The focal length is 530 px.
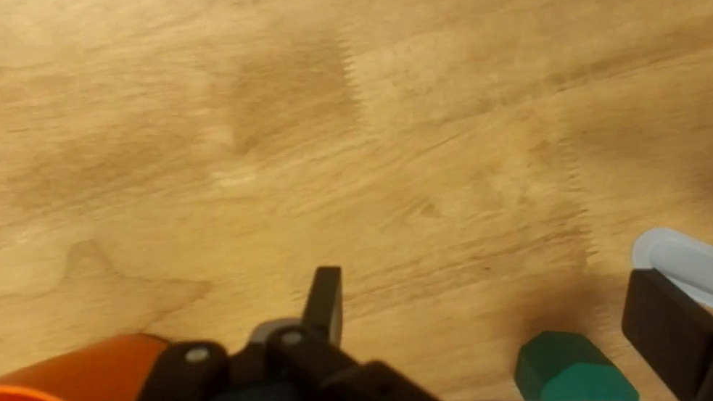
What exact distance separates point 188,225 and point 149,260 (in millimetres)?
24

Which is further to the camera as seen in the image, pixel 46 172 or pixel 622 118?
pixel 46 172

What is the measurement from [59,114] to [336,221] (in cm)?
13.0

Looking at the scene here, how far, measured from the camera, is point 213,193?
239 millimetres

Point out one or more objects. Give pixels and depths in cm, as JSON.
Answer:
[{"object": "green block", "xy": [587, 382], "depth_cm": 19.2}]

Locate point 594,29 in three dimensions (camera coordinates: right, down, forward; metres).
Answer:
(0.100, -0.072, 0.222)

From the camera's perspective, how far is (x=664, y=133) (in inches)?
8.75

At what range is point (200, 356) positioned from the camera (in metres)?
0.106

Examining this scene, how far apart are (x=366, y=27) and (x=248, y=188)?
0.086 metres

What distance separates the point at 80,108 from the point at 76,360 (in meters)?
0.110

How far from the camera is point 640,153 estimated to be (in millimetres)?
223

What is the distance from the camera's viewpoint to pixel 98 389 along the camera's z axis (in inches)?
7.01

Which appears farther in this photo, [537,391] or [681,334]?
[537,391]

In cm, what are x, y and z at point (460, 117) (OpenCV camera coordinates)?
(4.5, -3.5, 22.9)

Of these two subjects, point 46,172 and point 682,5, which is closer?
point 682,5

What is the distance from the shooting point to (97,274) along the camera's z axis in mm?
245

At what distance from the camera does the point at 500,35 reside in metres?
0.225

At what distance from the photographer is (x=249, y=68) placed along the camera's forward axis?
23.4 cm
